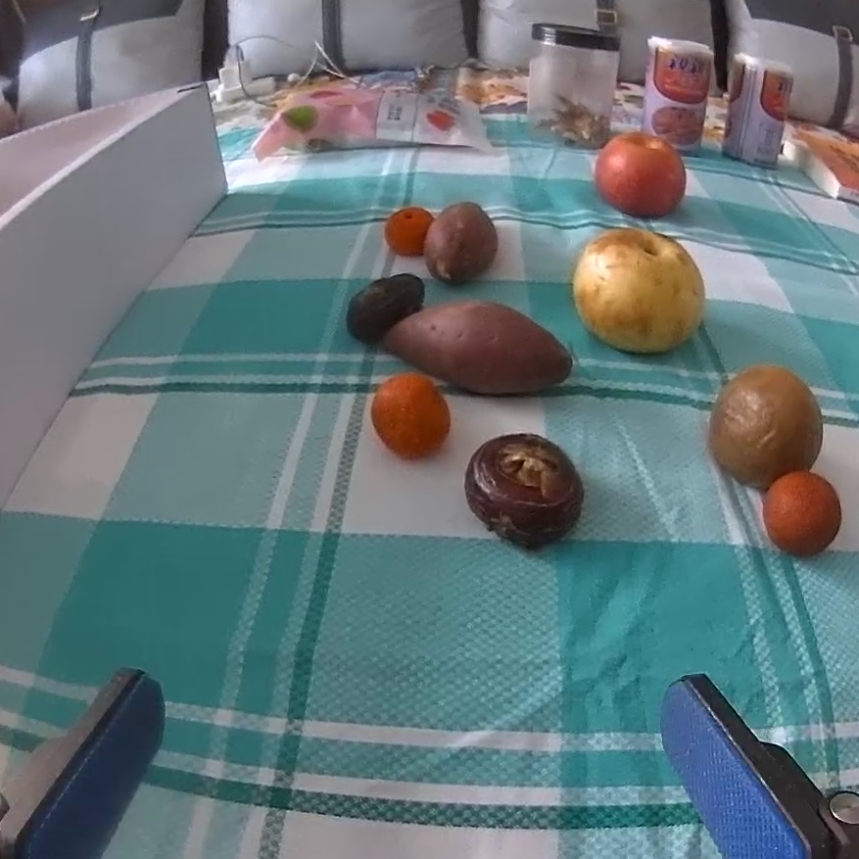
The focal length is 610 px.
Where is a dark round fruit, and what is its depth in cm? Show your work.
Pixel: (522, 491)
Endpoints: (480, 445), (567, 533)
Span in the image = √((567 - 480)² + (533 - 445)²) = 124 px
Actual span ≈ 4.3 cm
Depth = focal length × actual span / span in the image = 610 × 4.3 / 124 = 21.2 cm
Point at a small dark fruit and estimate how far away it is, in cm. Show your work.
Pixel: (384, 306)
Endpoints: (348, 333), (419, 277)
Span in the image = √((419 - 348)² + (333 - 277)²) = 90 px
Actual span ≈ 4.3 cm
Depth = focal length × actual span / span in the image = 610 × 4.3 / 90 = 29.1 cm
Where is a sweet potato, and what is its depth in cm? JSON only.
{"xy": [479, 348], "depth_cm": 23.9}
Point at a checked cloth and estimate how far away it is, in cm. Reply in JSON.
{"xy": [416, 629], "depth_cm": 19.0}
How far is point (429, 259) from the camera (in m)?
0.302
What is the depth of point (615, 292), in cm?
24.7
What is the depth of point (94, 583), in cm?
20.7
